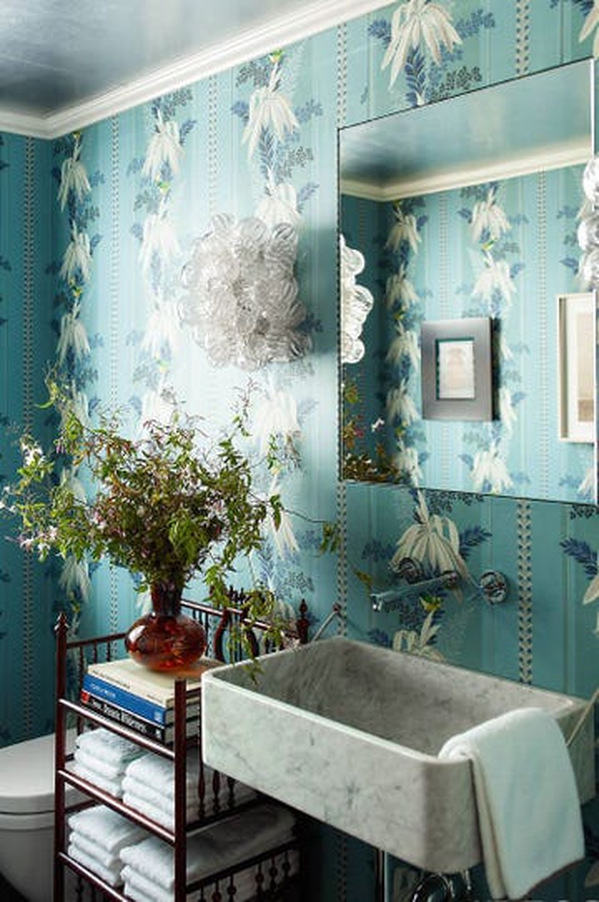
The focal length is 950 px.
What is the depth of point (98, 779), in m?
2.378
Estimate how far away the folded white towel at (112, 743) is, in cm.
239.6
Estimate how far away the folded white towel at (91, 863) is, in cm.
236.5
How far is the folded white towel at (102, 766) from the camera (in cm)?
237.9
